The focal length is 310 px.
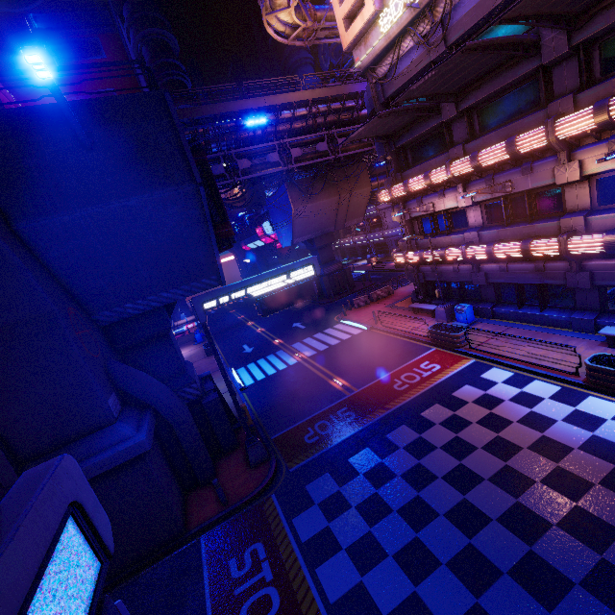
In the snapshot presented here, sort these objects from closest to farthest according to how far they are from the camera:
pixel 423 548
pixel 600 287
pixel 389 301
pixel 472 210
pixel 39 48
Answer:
pixel 423 548
pixel 600 287
pixel 472 210
pixel 389 301
pixel 39 48

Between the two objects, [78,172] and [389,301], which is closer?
[78,172]

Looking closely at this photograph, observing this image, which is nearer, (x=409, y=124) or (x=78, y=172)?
(x=78, y=172)

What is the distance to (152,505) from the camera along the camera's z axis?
32.5 ft

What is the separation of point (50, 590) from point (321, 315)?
30232 millimetres

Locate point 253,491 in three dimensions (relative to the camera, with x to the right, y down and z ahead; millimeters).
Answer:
(-1996, 6765, 11305)

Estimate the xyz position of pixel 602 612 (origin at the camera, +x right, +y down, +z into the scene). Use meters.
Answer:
(5.67, 5.85, 5.90)

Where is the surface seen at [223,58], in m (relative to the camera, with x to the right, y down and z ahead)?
(-19.24, -57.07, 70.38)

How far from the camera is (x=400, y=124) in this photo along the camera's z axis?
18531 mm

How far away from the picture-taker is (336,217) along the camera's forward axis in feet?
117

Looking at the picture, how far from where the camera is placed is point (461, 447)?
34.7 ft

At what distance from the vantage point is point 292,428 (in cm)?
1465

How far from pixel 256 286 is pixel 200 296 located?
6.99 feet

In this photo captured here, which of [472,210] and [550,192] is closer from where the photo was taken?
[550,192]

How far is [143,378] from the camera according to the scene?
11.4 meters

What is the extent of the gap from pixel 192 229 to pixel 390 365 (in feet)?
41.3

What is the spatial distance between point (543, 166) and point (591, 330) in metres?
7.74

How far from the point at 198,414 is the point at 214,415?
693mm

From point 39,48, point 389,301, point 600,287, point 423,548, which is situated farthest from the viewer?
point 39,48

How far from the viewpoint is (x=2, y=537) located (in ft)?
5.18

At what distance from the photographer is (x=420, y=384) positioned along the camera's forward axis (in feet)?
48.6

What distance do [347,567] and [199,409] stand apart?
824 centimetres

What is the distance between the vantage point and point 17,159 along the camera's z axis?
311 inches
